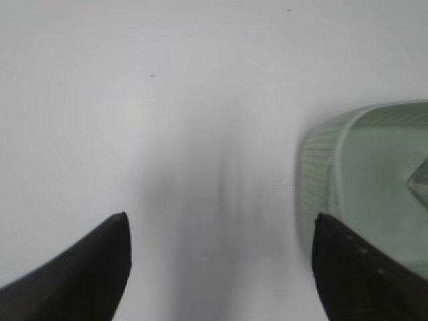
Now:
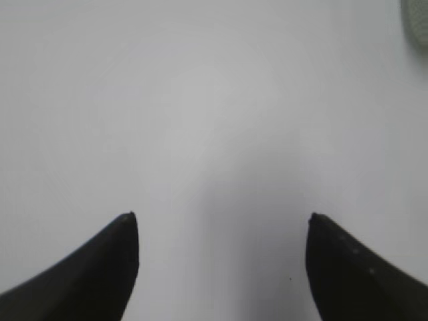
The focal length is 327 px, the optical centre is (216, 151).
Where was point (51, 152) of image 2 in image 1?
out of view
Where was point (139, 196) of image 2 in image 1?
out of view
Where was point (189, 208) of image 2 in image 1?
out of view
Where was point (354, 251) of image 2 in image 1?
on the gripper
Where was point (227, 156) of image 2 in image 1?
out of view
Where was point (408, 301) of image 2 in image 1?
on the gripper
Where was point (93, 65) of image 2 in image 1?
out of view
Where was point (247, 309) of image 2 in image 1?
out of view
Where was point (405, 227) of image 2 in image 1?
out of view
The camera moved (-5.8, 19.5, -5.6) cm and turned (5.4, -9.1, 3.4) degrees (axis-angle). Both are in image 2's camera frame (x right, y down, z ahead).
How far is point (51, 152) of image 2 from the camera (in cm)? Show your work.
Match in image 1: out of view, so can't triangulate
Estimated depth ≈ 33.7 cm
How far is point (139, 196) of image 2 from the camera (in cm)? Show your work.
Match in image 1: out of view, so can't triangulate
Estimated depth ≈ 32.9 cm
